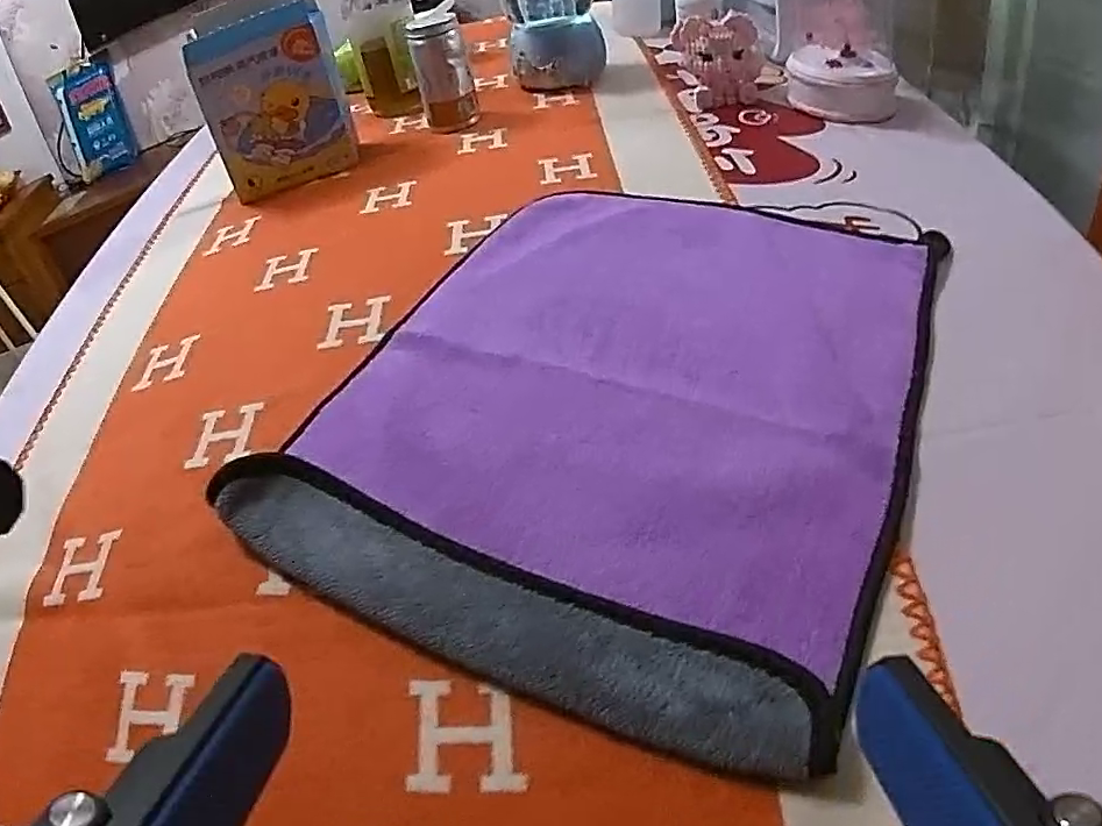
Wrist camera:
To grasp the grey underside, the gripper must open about 3.9 centimetres.
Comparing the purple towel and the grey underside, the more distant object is the purple towel.
